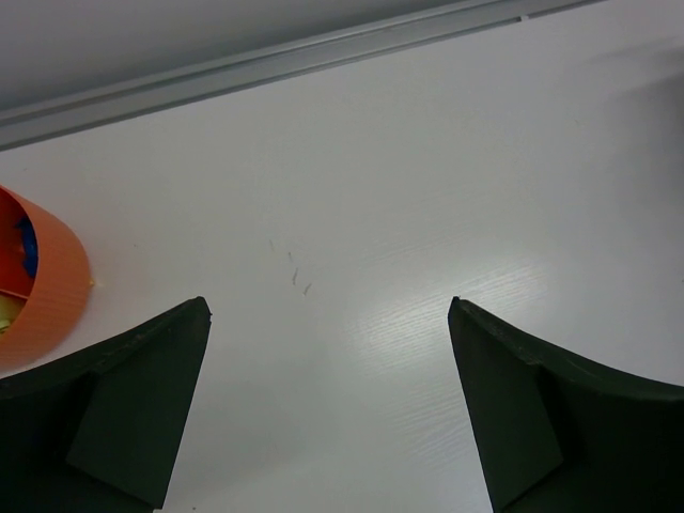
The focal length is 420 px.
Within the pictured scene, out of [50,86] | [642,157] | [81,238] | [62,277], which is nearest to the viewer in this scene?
[62,277]

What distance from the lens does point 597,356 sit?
41.2cm

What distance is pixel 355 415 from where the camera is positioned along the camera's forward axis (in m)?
0.383

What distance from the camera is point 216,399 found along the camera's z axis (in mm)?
377

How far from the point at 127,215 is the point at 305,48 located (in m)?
0.266

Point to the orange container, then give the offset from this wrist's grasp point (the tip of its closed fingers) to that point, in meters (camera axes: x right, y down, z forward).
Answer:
[37, 290], offset (-0.216, 0.006, 0.151)

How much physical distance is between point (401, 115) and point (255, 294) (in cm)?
24.8

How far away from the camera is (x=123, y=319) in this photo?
388mm

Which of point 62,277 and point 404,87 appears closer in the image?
point 62,277

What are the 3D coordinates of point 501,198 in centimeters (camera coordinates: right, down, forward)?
(16.6, -6.2, 44.4)

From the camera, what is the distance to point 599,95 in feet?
1.590

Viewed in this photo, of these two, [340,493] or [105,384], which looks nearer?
[105,384]

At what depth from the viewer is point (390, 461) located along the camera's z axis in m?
0.376

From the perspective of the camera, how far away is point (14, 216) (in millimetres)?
346

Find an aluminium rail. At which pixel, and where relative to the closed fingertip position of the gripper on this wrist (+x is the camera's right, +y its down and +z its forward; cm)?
[267,66], offset (-8.1, -23.1, 31.5)

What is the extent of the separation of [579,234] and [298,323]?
308mm

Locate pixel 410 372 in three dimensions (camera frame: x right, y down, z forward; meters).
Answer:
(0.061, 0.109, 0.395)

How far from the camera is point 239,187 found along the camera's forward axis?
427 mm

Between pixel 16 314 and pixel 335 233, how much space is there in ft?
0.878
